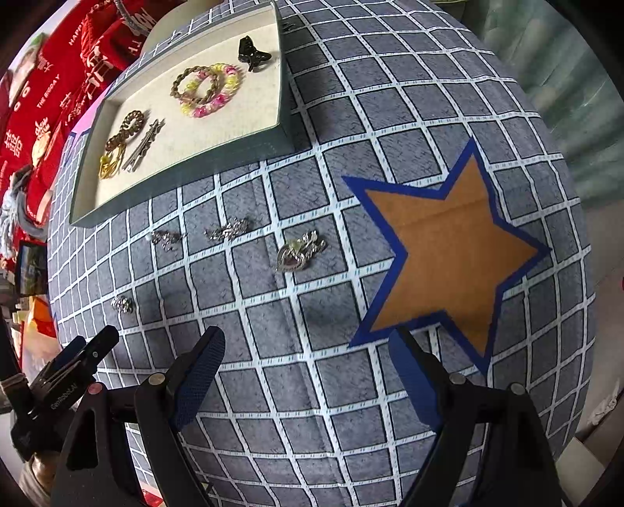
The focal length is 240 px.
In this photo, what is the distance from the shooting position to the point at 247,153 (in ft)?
0.471

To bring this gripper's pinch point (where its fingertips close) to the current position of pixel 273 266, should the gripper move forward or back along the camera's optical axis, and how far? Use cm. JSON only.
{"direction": "forward", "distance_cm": 2.4}

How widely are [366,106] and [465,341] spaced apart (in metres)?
0.175

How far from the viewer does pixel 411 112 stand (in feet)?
0.444

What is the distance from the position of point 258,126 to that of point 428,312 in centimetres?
17.6

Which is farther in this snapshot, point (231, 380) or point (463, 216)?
point (231, 380)

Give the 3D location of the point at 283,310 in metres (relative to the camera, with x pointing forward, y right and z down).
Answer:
(0.151, -0.014, 0.028)

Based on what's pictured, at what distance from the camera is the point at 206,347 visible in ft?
0.305

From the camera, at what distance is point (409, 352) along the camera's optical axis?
8.8 cm

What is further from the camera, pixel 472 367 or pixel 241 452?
pixel 241 452

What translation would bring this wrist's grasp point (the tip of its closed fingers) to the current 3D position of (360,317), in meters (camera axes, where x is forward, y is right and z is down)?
(0.011, 0.032, -0.006)

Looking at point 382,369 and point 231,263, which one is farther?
point 231,263

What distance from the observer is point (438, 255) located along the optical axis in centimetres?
13.0

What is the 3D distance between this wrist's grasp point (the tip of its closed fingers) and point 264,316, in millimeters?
38

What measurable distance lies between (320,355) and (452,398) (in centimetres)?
9.3

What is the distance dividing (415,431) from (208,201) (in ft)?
0.747

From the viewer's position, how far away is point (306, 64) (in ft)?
0.506

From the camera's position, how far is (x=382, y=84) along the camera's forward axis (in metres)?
0.140

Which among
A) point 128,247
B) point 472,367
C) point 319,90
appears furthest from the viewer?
point 128,247

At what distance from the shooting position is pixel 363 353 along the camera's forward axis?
0.138 metres

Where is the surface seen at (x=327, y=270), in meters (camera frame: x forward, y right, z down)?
(0.145, 0.013, 0.002)

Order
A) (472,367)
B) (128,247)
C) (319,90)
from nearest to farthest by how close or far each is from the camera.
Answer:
(472,367) → (319,90) → (128,247)

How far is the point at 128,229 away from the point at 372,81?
0.260 m

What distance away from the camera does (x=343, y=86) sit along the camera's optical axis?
0.146 m

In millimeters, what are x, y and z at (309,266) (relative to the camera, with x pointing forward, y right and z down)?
(148, 2, 0)

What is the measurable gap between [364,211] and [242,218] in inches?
3.23

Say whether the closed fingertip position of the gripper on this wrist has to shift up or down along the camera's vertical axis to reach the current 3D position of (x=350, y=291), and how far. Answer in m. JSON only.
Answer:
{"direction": "up", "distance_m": 0.022}
